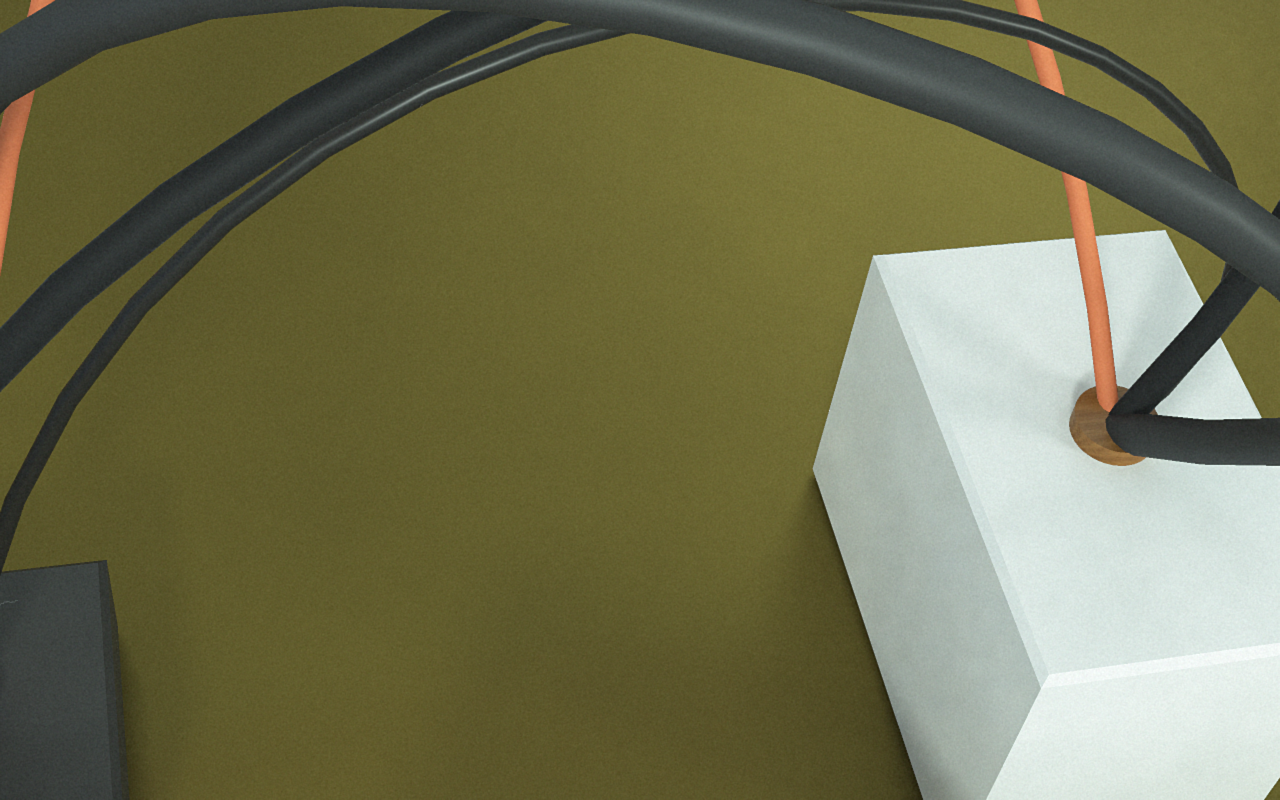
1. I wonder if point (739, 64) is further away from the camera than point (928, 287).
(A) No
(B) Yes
B
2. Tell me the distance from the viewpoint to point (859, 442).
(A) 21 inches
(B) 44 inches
A
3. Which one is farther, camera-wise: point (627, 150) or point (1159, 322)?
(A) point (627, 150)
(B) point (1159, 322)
A
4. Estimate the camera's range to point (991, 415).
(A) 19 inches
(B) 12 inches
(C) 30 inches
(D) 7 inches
A
